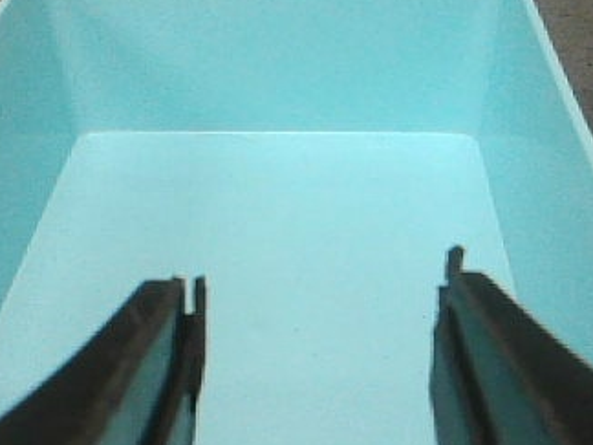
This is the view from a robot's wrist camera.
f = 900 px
If I drew a straight line from the surface at (295, 303) to the surface at (467, 198), how long would it be? Tell me briefly.
Answer: Around 10.8 cm, point to point.
If I drew a straight line from the surface at (348, 202) to the surface at (48, 297), how long would it be? Tell me briefly.
Answer: Around 14.5 cm, point to point.
If I drew a straight line from the surface at (202, 264) to the surface at (277, 420), how long would it be? Tell me briefly.
Answer: Around 9.2 cm, point to point.
Between the surface at (277, 420) and the surface at (50, 405), which is further from where the shot was taken? Tell me briefly.
Answer: the surface at (277, 420)
Along the viewing direction, how far away is the surface at (348, 202)? Tell me briefly.
Answer: Depth: 43.7 cm.
How far is the surface at (295, 303) from me, looking through this camera? Tell me briefly.
Answer: Roughly 38.5 cm.
Checking: how far is the surface at (202, 264) from my camera right now? Tell me briefly.
Answer: Approximately 40.6 cm.
